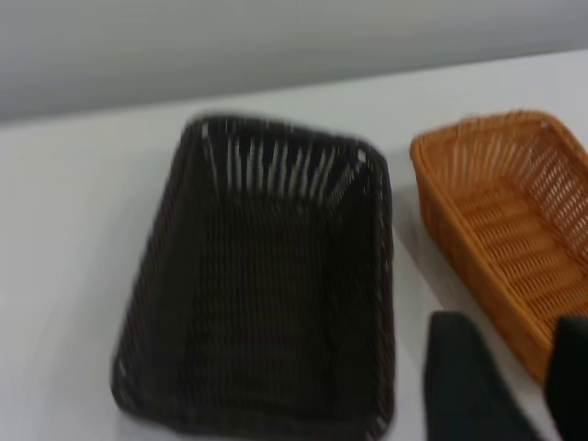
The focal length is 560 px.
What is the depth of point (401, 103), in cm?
77.3
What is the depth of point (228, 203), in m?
0.61
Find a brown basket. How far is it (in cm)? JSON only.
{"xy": [503, 178], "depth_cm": 69.4}
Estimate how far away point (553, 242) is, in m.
0.65
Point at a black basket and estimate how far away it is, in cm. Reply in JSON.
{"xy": [258, 335], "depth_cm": 52.4}
